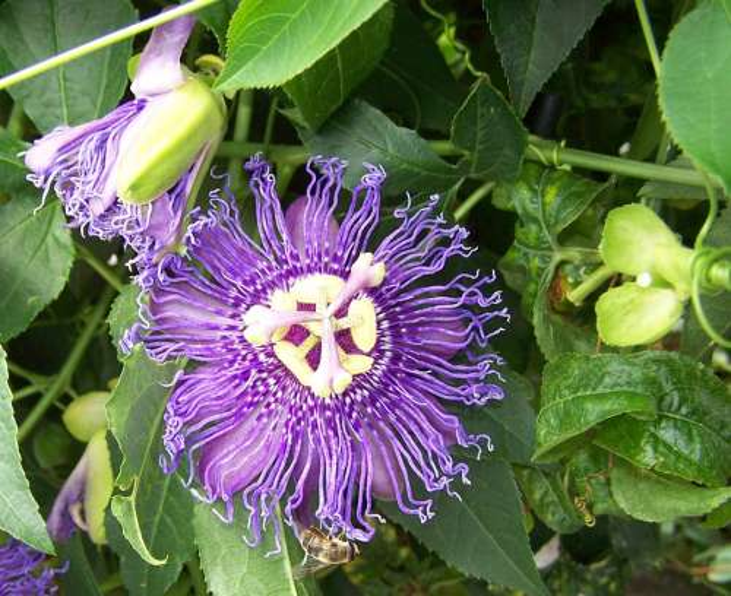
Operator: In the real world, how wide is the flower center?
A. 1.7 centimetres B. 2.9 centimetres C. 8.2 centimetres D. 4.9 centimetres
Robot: B
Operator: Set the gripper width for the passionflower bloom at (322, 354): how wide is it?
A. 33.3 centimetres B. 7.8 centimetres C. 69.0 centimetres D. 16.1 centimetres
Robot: B
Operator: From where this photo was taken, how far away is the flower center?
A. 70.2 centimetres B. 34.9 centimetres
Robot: B
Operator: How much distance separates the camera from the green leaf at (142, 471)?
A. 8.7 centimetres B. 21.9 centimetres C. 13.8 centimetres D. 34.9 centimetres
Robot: D
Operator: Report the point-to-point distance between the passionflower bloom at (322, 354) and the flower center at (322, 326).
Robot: 0.6 centimetres
